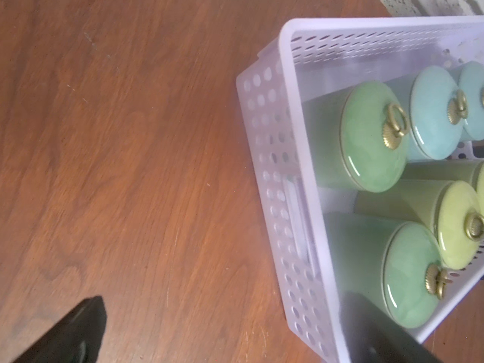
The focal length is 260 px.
**The green canister at (356, 120): still ahead of the fingertips after they advance 8.2 inches in the direction they face?**
No.

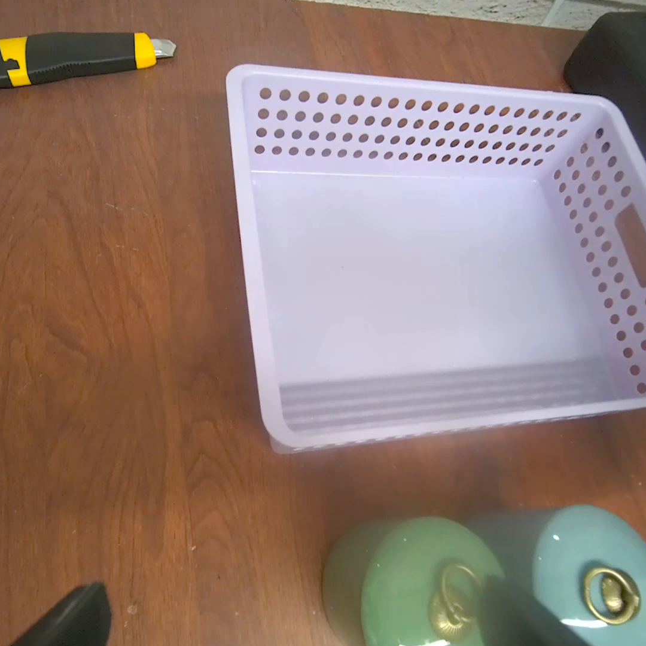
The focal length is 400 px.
**The green canister at (408, 572): still ahead of the fingertips after they advance 5 inches in the direction they face?**
No.

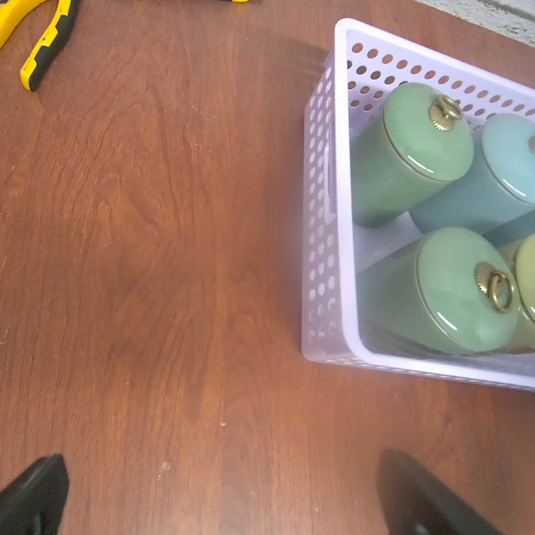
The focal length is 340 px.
**The green canister at (411, 150): still ahead of the fingertips after they advance 4 inches in the direction they face?**
Yes.

